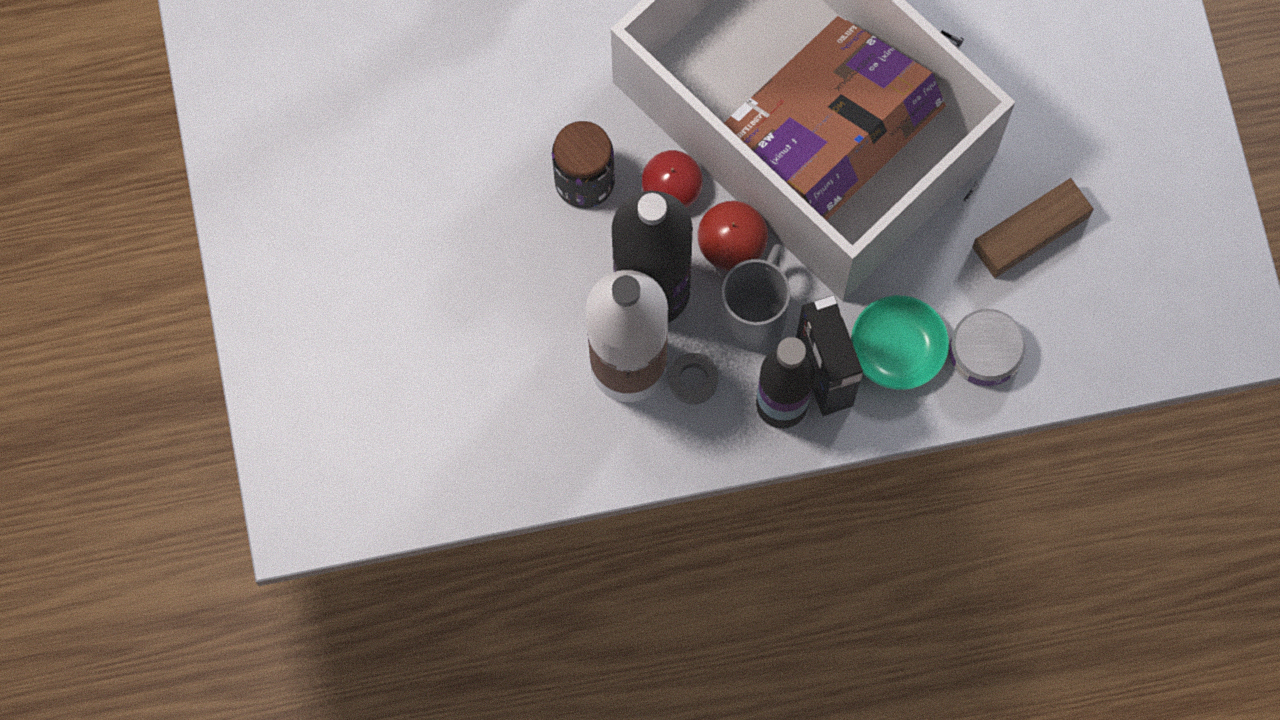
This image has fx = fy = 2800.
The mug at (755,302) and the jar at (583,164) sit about 0.9 feet from each other.
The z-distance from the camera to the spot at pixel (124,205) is 13.1 feet.
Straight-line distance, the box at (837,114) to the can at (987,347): 1.0 feet.
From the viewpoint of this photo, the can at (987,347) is 10.5 feet away.
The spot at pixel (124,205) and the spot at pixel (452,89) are 2.8 feet apart.
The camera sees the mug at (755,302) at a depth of 10.6 feet.
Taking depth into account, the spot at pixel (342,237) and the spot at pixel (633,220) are 1.5 feet apart.
